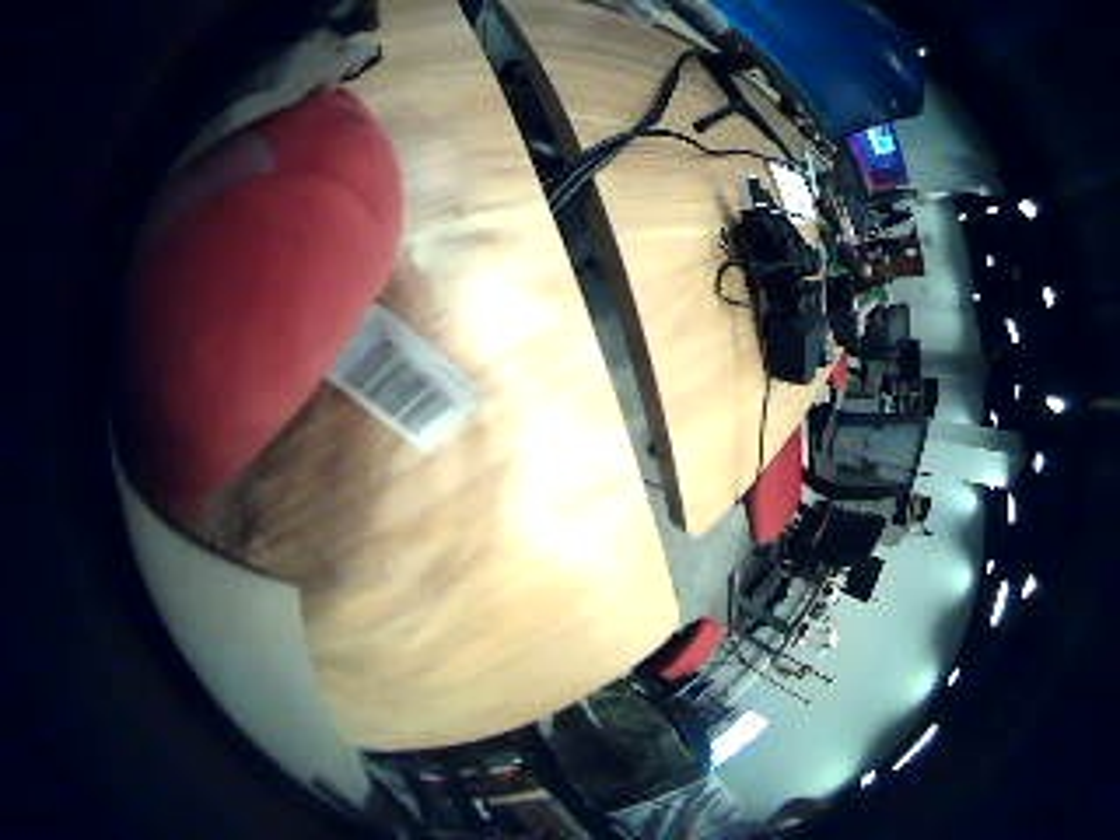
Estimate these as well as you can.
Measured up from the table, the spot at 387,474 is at 0 inches.
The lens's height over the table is 4 inches.
